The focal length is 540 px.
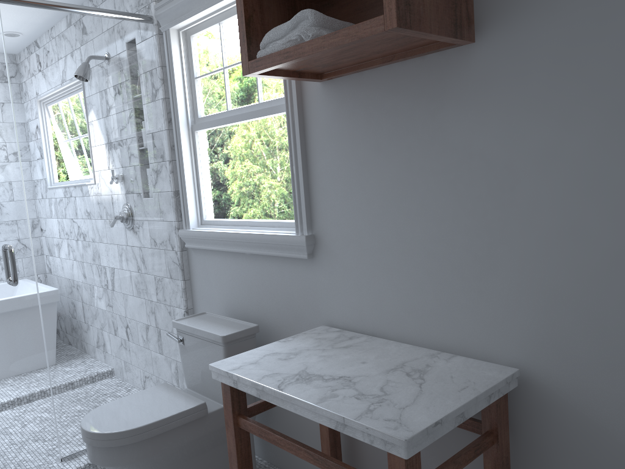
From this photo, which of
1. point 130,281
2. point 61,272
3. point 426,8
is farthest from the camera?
point 61,272

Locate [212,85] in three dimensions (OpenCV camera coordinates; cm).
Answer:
(-268, -401, 1455)

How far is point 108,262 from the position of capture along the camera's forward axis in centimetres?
561

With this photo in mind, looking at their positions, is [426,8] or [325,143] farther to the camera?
[325,143]

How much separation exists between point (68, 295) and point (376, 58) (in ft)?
17.1

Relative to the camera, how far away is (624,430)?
1395mm

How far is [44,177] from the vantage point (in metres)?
6.36

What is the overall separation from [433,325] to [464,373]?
250mm

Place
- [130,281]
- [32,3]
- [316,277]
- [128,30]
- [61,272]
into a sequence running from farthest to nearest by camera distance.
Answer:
1. [128,30]
2. [61,272]
3. [130,281]
4. [32,3]
5. [316,277]

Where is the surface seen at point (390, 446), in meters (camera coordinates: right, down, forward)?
(0.18, 0.49, 1.25)

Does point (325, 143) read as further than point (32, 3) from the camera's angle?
No

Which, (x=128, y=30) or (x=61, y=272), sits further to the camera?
(x=128, y=30)

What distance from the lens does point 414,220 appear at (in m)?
1.80

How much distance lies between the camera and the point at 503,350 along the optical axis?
162 cm

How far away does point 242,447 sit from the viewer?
1.83 m

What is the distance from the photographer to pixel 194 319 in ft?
8.53

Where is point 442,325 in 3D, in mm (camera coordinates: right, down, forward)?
(424, 298, 1769)

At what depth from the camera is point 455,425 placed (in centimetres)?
136

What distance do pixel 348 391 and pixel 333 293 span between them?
25.8 inches

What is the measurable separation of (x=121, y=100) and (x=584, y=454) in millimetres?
5902

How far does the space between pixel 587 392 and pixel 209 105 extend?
46.2 feet

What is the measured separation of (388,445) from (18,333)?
4.94m

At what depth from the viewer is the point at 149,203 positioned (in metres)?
5.68
